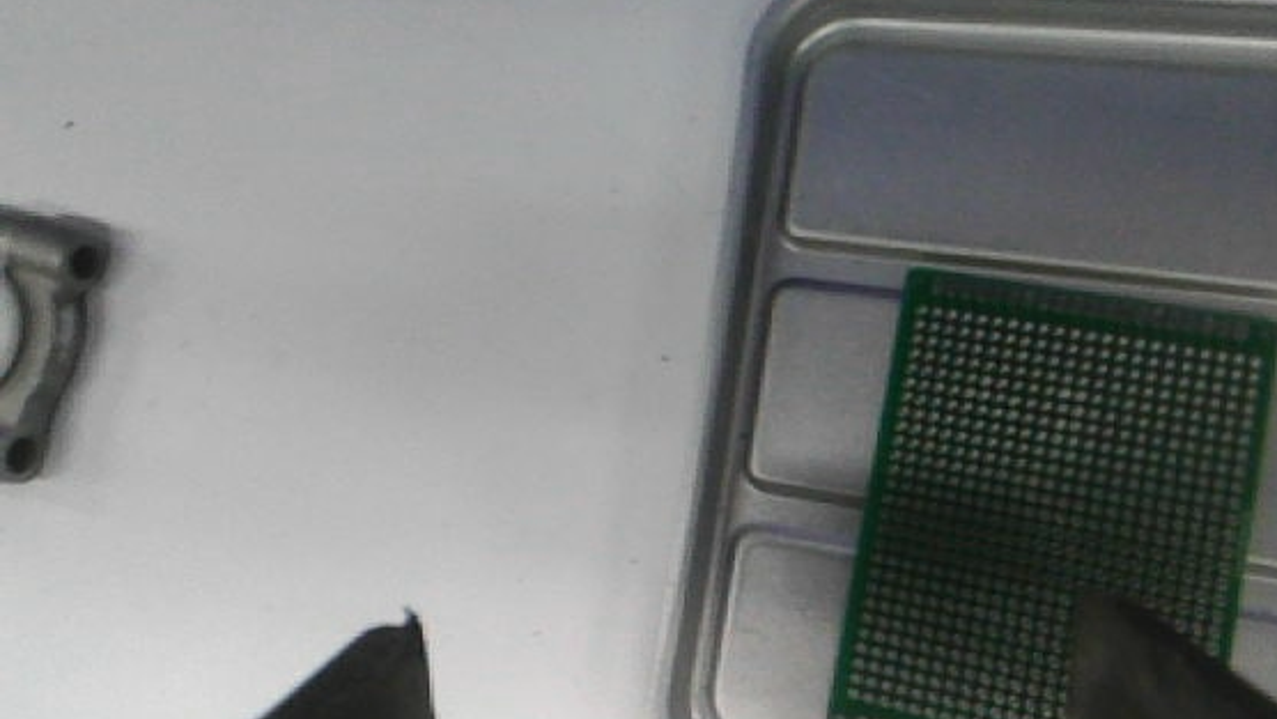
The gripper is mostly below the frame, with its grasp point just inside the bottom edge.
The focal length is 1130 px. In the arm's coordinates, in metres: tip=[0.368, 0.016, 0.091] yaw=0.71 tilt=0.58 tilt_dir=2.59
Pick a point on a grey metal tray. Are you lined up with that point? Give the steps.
Grey metal tray: pixel (1252, 150)
Spot straight below the gripper: (847, 656)
Offset right in the picture ≈ 0.072 m
Offset up in the picture ≈ 0.082 m
Picture right, in the arm's axes = (cos(yaw), sin(yaw)) = (cos(0.71), sin(0.71)) = (0.758, 0.652)
Picture up, in the arm's axes = (-sin(yaw), cos(yaw)) = (-0.652, 0.758)
Move = offset right × picture right + offset up × picture up = 0.072 × (0.758, 0.652) + 0.082 × (-0.652, 0.758) = (0.001, 0.109) m
New position = tip + move = (0.368, 0.016) + (0.001, 0.109) = (0.369, 0.125) m
Distance to move = √(0.001² + 0.109²) = 0.109 m
Lined up (within 0.02 m)? 0.109 ≥ 0.02, so no
